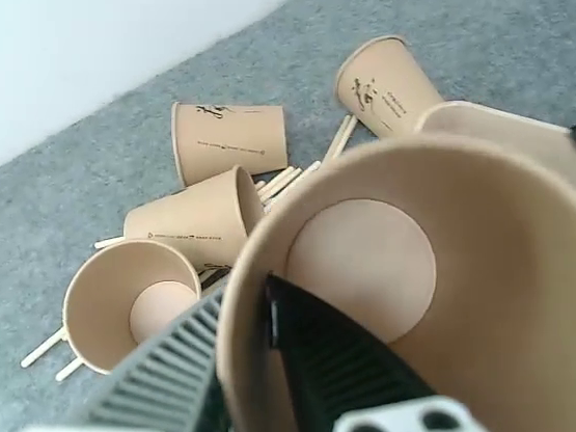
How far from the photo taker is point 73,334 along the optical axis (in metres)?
0.261

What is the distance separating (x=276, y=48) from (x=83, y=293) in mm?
334

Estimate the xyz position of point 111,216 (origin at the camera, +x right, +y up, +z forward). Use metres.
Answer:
(-0.154, 0.000, 0.417)

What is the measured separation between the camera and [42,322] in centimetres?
37.2

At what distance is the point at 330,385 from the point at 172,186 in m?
0.361

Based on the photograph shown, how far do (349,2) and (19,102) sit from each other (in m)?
0.356

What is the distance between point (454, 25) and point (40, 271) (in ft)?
1.478

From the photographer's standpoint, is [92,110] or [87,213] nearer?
[87,213]

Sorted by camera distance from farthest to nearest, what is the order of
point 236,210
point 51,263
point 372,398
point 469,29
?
1. point 469,29
2. point 51,263
3. point 236,210
4. point 372,398

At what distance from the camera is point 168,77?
505 mm

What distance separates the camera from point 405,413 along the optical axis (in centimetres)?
7.3

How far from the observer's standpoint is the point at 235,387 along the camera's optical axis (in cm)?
9.1

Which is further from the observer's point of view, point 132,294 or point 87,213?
point 87,213

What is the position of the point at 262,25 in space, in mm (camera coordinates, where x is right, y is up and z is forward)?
(-29, 215, 526)

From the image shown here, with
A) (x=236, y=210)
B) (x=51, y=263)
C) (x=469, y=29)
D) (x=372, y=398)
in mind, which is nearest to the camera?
(x=372, y=398)

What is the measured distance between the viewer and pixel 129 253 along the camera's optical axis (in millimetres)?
289

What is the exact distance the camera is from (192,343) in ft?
0.316

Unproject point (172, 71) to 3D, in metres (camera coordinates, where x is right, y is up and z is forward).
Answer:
(-0.125, 0.157, 0.510)

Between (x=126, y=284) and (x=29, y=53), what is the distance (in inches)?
9.94

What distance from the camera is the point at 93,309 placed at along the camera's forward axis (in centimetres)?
28.9

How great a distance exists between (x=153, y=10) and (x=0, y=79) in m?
0.152

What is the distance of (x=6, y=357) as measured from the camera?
361 mm

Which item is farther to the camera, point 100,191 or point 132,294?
point 100,191
